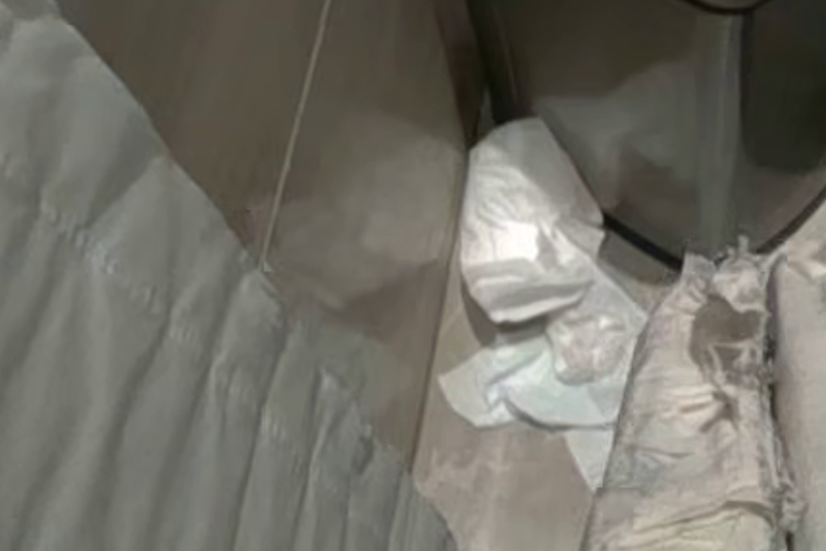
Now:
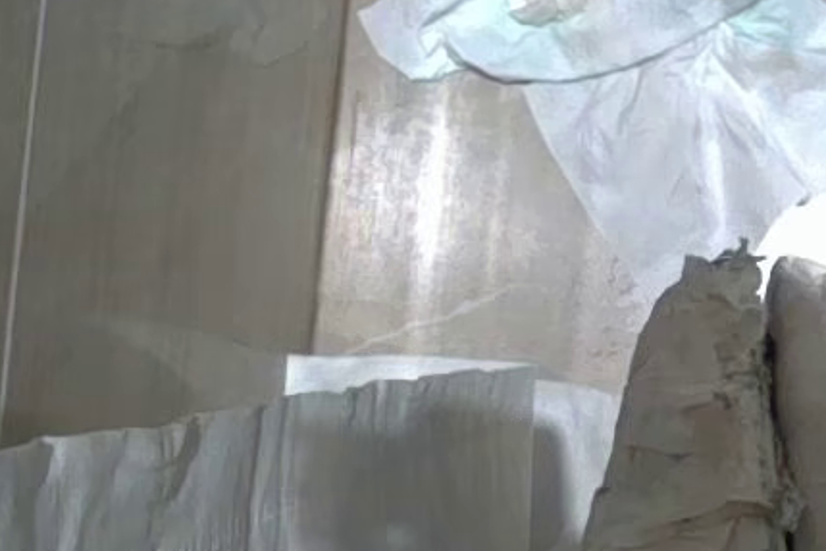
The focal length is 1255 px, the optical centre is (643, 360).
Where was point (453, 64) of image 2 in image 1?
[510, 414]
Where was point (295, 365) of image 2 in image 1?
out of view
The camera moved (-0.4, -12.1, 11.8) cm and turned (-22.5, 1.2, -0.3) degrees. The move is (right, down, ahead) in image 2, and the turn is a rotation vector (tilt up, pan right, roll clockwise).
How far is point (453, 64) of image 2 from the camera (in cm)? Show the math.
Match in image 1: (510, 414)
Lens distortion: small
Without the rotation = (510, 414) rotated by (22.5, -1.2, 0.3) degrees = (475, -99)
Disparity in y = -99 - 64 = -163 px
Pixels from centre = -99 - 360 = -459 px
Depth = (focal length * move down - pixels from centre * move ahead) / disparity = (1255 * (-12.1) - (-459) * 11.8) / (-163) = (-15185.5 - (-5416.2)) / (-163) = -9769.3 / (-163) = 59.9 cm
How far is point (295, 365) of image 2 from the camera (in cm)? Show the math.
Match in image 1: out of view, so can't triangulate
Estimated depth: about 58.9 cm
